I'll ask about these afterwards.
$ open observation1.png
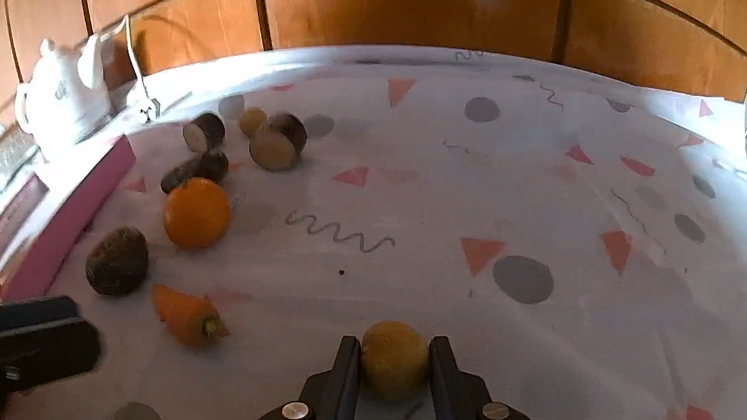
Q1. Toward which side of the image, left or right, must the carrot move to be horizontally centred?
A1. right

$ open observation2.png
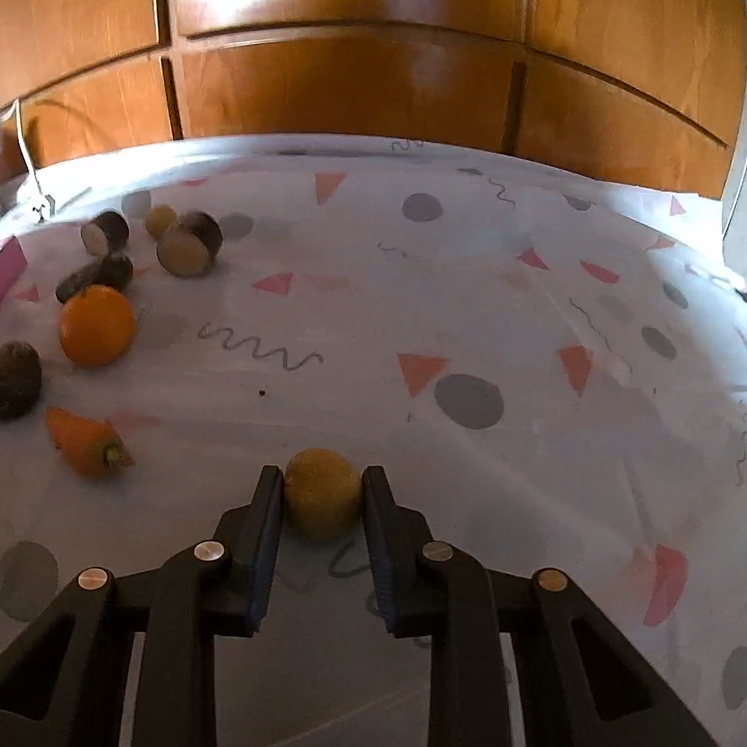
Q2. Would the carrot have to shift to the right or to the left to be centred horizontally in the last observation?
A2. right

